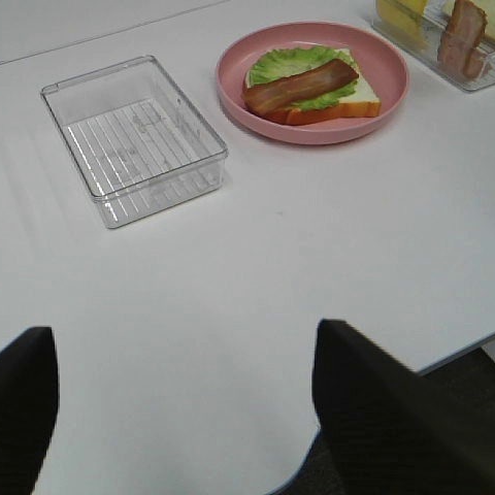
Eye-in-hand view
### What lateral correction lines the TCP up with the plate @ column 318, row 135? [cm]
Right 14.2 centimetres.

### How far must I push the gripper forward so the fingertips line up with the plate @ column 318, row 135? [cm]
40.6 centimetres.

